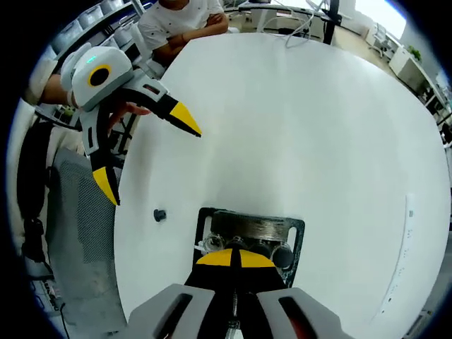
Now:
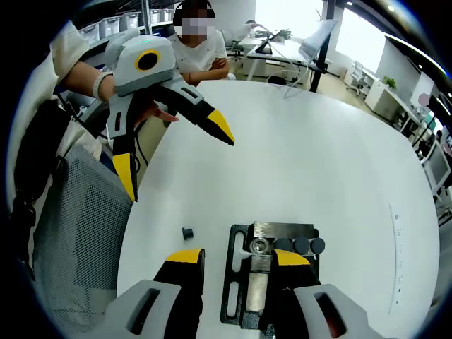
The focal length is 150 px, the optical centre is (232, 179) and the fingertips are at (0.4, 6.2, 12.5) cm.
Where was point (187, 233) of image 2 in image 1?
[159, 215]
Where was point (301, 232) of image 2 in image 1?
[271, 230]
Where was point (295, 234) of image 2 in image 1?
[263, 233]
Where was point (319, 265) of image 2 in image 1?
[298, 263]
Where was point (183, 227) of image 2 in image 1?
[157, 209]
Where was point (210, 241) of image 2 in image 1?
[184, 222]
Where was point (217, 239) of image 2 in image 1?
[188, 221]
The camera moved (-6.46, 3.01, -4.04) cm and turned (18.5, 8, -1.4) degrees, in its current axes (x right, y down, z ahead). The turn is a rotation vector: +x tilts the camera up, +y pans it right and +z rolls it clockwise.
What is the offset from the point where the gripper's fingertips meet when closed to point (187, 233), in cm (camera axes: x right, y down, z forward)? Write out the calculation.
In image 1: (159, 215)
Lens distortion: too large to triangulate
Depth ≈ 19.2 cm
Right of the camera ≈ -6.2 cm
Down from the camera ≈ 7.5 cm
From the fingertips = (right, down, depth) − fingertips = (-6.2, 7.5, 19.2) − (0.4, 6.2, 12.5) = (-6.6, 1.3, 6.7) cm
Between the fingers? no
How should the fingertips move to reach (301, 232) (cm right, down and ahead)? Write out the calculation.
In image 1: (271, 230)
Lens distortion: large, but it mostly cancels out here
Corrected for the turn = (271, 230) rotated by (-18.5, -8, 1.4) degrees = (252, 292)
Shift in y = 292 − 232 = 60 px
Pixels from centre = 292 − 179 = 113 px
Depth = (focal length × move down − pixels from centre × move ahead) ÷ shift = (150 × 3.01 − 113 × (-4.04)) ÷ 60 = (451.5 − (-456.52)) ÷ 60 = 908.02 ÷ 60 = 15.1 cm
Right of the camera ≈ 7.9 cm
Down from the camera ≈ 6.0 cm
From the fingertips = (right, down, depth) − fingertips = (7.9, 6.0, 15.1) − (0.4, 6.2, 12.5) = (7.5, -0.2, 2.6) cm
Between the fingers? no
